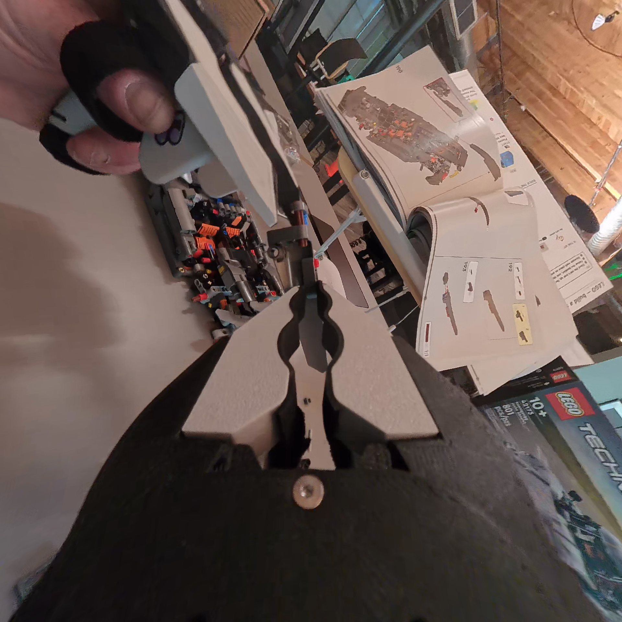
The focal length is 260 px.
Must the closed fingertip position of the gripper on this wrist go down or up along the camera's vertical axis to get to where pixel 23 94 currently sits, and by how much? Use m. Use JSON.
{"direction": "up", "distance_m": 0.097}

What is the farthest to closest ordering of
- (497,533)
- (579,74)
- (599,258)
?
(599,258) → (579,74) → (497,533)

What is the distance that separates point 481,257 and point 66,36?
0.404 m

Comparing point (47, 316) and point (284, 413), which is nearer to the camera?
point (284, 413)

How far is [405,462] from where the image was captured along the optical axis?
0.192 feet

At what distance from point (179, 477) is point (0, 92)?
8.23 inches

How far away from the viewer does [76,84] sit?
11.1cm

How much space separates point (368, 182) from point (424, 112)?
0.148 meters

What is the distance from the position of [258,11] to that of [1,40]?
83.2 centimetres

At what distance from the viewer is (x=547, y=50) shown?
12.265 ft

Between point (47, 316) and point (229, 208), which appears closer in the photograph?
point (47, 316)

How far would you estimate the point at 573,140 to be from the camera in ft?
14.496

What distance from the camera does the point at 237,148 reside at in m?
0.113

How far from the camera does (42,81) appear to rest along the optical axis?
0.129m

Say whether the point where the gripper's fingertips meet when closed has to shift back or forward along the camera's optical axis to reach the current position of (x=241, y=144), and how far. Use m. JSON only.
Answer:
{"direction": "back", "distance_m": 0.039}

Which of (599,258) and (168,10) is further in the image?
(599,258)

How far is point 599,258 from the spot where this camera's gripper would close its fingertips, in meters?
6.543

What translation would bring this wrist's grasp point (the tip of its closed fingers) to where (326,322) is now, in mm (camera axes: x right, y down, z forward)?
(6, 19, -48)

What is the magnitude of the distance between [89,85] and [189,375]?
0.433 feet

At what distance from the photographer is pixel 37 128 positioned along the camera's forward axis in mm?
151

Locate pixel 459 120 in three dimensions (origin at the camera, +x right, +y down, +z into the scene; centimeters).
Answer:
(21.8, -28.0, 38.4)

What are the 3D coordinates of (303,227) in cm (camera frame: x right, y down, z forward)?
(-0.4, -4.5, 14.0)

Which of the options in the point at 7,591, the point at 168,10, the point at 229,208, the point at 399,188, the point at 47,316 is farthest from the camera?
the point at 399,188

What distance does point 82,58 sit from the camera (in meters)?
0.105

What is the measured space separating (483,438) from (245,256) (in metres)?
0.286

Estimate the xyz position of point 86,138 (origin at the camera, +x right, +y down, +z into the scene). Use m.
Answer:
(-0.124, -0.096, 0.145)

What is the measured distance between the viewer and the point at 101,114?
0.120m
